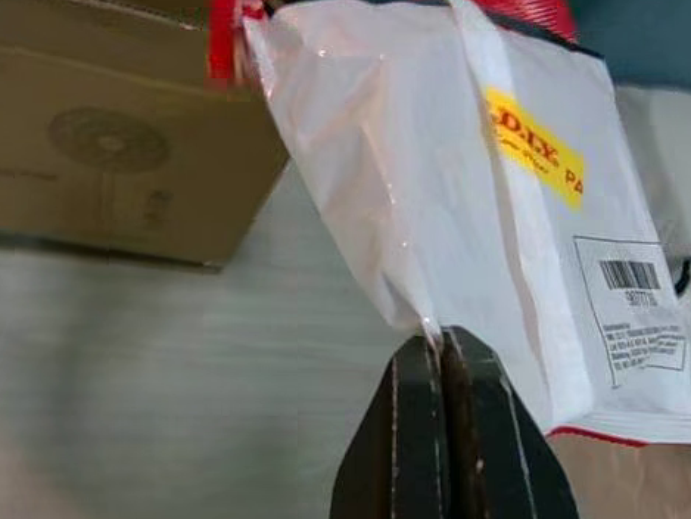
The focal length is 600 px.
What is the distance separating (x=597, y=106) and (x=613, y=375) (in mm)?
87

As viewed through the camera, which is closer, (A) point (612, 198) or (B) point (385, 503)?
(B) point (385, 503)

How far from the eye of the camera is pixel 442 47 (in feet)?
0.463

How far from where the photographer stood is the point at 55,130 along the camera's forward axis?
0.460 m

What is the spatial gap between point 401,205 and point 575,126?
0.082m

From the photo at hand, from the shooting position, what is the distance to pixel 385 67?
12.7 cm

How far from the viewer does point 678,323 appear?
166mm

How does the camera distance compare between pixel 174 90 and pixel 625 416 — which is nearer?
pixel 625 416

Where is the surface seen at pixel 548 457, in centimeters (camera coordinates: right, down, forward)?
(2.5, 2.5, 7.1)

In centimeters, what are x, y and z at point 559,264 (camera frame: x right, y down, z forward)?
(5.1, 0.1, 13.9)

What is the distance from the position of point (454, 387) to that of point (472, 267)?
40 mm

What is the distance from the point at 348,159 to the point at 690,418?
0.119 metres

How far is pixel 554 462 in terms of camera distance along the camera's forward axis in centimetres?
7.1

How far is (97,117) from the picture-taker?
43.8cm

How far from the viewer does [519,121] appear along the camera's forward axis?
0.482 ft

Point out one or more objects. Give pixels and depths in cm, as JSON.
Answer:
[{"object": "white mailer bag", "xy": [495, 202], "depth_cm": 13.3}]

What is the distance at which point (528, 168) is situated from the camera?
0.470 feet

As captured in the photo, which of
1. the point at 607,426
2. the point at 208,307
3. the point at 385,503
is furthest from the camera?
the point at 208,307
